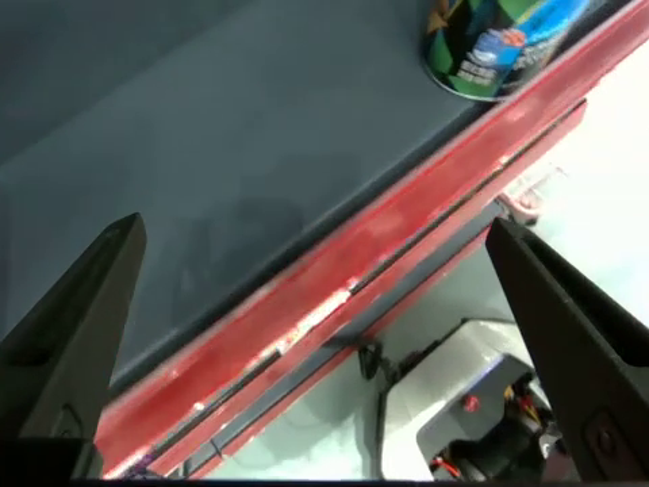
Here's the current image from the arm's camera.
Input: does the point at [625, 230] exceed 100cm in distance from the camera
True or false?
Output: True.
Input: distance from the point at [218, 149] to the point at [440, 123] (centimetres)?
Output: Approximately 11.8cm.
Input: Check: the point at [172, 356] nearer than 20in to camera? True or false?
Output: True.
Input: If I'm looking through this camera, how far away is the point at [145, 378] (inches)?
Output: Maybe 7.7in.
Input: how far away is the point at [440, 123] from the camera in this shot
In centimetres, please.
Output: It's 24.1cm away.
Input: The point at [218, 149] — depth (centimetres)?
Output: Roughly 23.3cm from the viewpoint.
